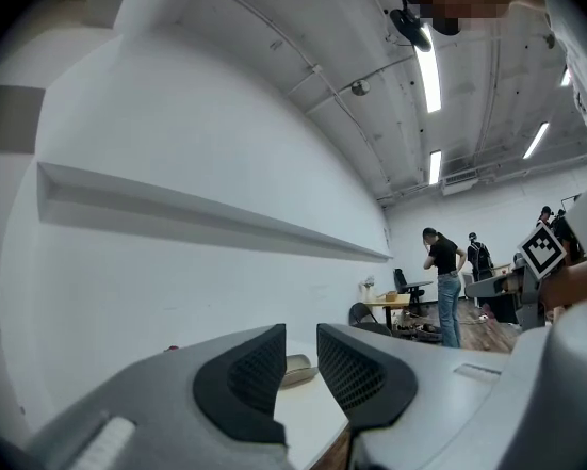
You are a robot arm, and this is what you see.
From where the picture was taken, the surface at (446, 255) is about 1.4 m away.
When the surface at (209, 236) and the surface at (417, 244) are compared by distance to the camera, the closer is the surface at (209, 236).
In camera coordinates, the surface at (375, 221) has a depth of 3.3 m.
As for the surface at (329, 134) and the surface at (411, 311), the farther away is the surface at (411, 311).
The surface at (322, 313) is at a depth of 1.3 m.
